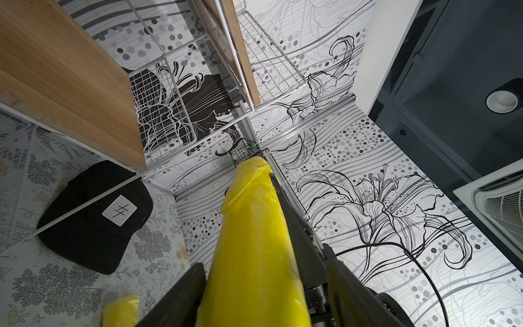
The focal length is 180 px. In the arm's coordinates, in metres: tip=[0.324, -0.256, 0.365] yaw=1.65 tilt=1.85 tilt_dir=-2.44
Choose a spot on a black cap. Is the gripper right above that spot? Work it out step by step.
Black cap: pixel (96, 214)
Spot straight below the gripper: below the picture
Gap right in the picture: about -0.166 m
Gap up in the picture: about 0.279 m
Picture right, in the arm's axes = (cos(yaw), sin(yaw)) = (cos(1.65), sin(1.65)) = (-0.079, 0.997)
Picture up, in the arm's axes = (-sin(yaw), cos(yaw)) = (-0.997, -0.079)
Move = gap right * picture right + gap up * picture up = -0.166 * (-0.079, 0.997) + 0.279 * (-0.997, -0.079) = (-0.265, -0.188) m
New position = tip + move = (0.324, -0.256) + (-0.265, -0.188) = (0.059, -0.444) m
Length of the move = sqrt((-0.265)^2 + (-0.188)^2) = 0.325 m
Lined up (within 0.02 m)? 0.325 >= 0.02, so no
